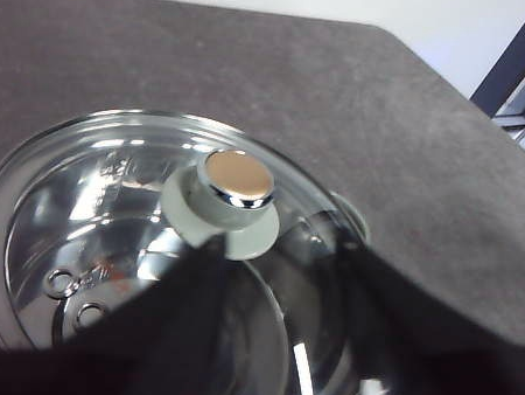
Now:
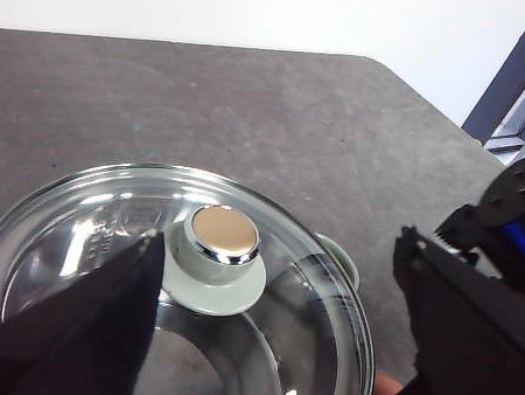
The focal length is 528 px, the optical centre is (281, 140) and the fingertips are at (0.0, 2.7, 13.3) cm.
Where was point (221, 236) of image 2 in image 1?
[235, 179]
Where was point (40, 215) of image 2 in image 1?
[47, 156]
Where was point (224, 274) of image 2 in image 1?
[236, 218]
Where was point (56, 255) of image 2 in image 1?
[64, 199]
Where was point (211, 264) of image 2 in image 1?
[224, 207]
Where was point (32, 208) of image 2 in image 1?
[38, 148]
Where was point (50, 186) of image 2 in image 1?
[56, 127]
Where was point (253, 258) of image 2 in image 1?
[267, 205]
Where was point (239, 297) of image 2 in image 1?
[251, 243]
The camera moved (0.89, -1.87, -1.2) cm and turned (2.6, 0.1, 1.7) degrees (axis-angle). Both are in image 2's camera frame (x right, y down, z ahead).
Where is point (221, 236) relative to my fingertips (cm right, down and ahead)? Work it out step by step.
Match in image 1: (235, 179)
Lens distortion: small
Without the rotation = (235, 179) rotated by (-2.6, -0.1, -1.7) degrees = (235, 205)
Disparity in y = 205 − 236 = -31 px
Pixels from centre = 205 − 140 = 65 px
Depth = (focal length × move down − pixels from centre × move ahead) ÷ disparity = (528 × (-1.87) − 65 × (-1.2)) ÷ (-31) = (-987.36 − (-78)) ÷ (-31) = -909.36 ÷ (-31) = 29.3 cm
Right of the camera = (x − centre x) × depth ÷ focal length = (221 − 281) × 29.3 ÷ 528 = -3.3 cm
Down from the camera = (y − centre y) × depth ÷ focal length = (236 − 140) × 29.3 ÷ 528 = 5.3 cm
Offset = (right, down, depth) − fingertips = (-3.3, 5.3, 29.3) − (0.0, 2.7, 13.3) = (-3.3, 2.6, 16.0) cm
Between the fingers? no
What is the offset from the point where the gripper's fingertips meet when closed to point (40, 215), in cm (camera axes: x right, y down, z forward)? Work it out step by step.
Match in image 1: (47, 156)
Lens distortion: small
Without the rotation = (47, 156) rotated by (-2.6, -0.1, -1.7) degrees = (46, 187)
Disparity in y = 187 − 215 = -28 px
Pixels from centre = 187 − 140 = 47 px
Depth = (focal length × move down − pixels from centre × move ahead) ÷ disparity = (528 × (-1.87) − 47 × (-1.2)) ÷ (-28) = (-987.36 − (-56.4)) ÷ (-28) = -930.96 ÷ (-28) = 33.2 cm
Right of the camera = (x − centre x) × depth ÷ focal length = (40 − 281) × 33.2 ÷ 528 = -15.2 cm
Down from the camera = (y − centre y) × depth ÷ focal length = (215 − 140) × 33.2 ÷ 528 = 4.7 cm
Offset = (right, down, depth) − fingertips = (-15.2, 4.7, 33.2) − (0.0, 2.7, 13.3) = (-15.2, 2.0, 19.9) cm
Between the fingers? no
